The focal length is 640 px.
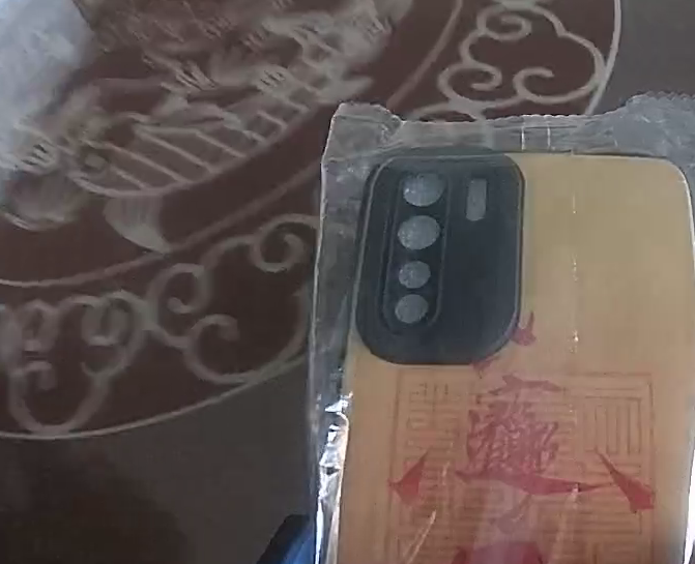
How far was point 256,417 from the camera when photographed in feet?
0.569

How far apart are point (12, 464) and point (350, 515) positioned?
0.148m

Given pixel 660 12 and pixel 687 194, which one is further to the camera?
pixel 660 12

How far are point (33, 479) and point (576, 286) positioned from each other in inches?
6.90

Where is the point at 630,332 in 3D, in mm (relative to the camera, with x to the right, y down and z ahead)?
(47, 8, 98)

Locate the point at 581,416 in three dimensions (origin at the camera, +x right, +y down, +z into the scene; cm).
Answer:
(3.7, 2.1, 9.5)

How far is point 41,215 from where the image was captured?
9.33 inches

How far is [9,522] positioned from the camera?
0.179 metres

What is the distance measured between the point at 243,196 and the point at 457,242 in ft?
0.377

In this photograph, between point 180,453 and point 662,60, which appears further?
point 662,60

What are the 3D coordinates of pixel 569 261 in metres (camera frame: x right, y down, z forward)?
(0.038, -0.004, 0.106)

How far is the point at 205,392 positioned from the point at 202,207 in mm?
66

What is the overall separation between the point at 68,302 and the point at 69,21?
0.618ft

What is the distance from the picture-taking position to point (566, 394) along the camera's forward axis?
9.7 cm

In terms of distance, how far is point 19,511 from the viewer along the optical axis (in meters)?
0.180

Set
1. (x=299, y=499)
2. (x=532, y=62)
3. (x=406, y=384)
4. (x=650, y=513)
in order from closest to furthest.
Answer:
1. (x=650, y=513)
2. (x=406, y=384)
3. (x=299, y=499)
4. (x=532, y=62)

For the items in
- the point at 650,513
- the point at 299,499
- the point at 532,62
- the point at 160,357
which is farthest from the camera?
the point at 532,62

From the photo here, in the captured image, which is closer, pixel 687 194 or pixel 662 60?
pixel 687 194

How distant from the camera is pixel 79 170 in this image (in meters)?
0.243

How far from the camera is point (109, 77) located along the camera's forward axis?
0.883 ft

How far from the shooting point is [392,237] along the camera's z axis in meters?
0.117

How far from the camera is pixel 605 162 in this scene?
0.378 ft

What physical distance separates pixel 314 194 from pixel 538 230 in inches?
4.16
